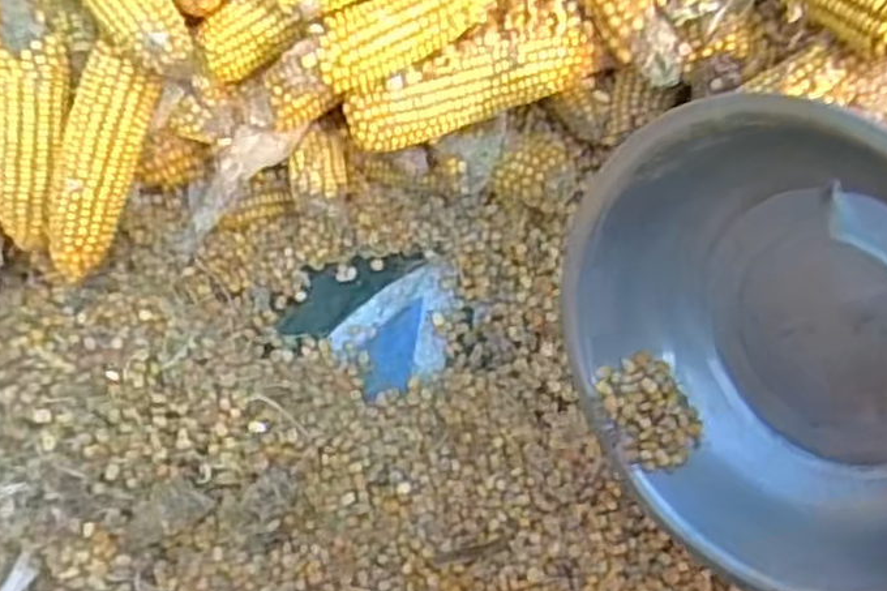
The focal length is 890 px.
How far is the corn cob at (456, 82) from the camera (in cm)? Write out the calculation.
Edge pixels: (348, 132), (595, 37)
Real size ≈ 17.9 cm
Size in pixels = √((595 - 348)² + (132 - 37)²) = 265 px
Distance from the camera = focal length × real size / size in pixels = 890 × 17.9 / 265 = 60.1 cm
